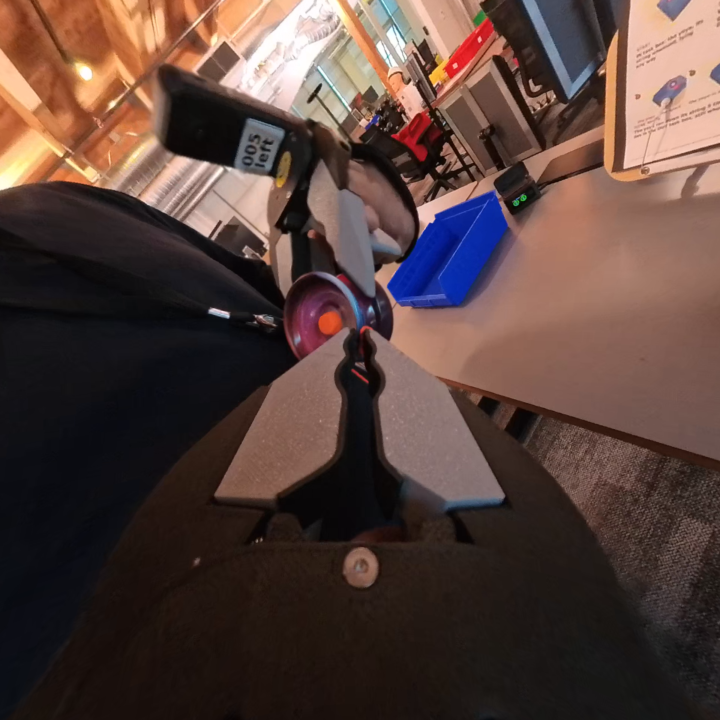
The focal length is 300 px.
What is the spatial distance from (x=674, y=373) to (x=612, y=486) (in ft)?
2.64

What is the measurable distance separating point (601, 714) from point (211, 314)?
267mm

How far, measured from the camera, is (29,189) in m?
0.24

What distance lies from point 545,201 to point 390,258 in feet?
2.35

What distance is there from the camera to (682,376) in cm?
35.6

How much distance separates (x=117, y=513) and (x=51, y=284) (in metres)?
0.15

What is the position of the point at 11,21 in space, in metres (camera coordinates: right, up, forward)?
(-2.735, 2.652, 2.370)

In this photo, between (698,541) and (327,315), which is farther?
(698,541)

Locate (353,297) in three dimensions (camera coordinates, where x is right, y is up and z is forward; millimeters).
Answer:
(-3, 31, 150)

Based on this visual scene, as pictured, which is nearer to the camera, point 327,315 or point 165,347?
point 327,315

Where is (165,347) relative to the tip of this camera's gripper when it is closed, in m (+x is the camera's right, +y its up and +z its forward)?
(-0.134, -0.005, 0.057)

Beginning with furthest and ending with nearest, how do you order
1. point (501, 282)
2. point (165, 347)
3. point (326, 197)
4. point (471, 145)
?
point (471, 145), point (501, 282), point (165, 347), point (326, 197)

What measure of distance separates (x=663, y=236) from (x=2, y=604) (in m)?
0.78

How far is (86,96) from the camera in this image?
3.48 meters

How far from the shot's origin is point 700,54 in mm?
415

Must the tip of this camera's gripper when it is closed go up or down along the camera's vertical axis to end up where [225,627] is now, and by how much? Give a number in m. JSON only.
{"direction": "down", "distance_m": 0.052}

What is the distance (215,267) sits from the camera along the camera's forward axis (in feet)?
0.95

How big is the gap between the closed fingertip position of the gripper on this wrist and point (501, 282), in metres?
0.63

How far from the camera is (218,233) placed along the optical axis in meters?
4.44

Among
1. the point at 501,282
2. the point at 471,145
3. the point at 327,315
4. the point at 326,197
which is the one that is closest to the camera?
the point at 327,315

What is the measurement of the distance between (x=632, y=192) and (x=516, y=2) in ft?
1.61

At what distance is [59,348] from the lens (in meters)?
0.17

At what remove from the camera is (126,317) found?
0.20 meters

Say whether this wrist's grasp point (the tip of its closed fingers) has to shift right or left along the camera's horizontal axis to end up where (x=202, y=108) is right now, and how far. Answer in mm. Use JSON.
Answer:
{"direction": "left", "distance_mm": 95}

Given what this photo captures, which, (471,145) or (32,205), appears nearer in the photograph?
(32,205)

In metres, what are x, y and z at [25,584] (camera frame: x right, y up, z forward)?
(-0.149, -0.100, 0.135)

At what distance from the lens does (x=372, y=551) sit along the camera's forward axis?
5.2cm
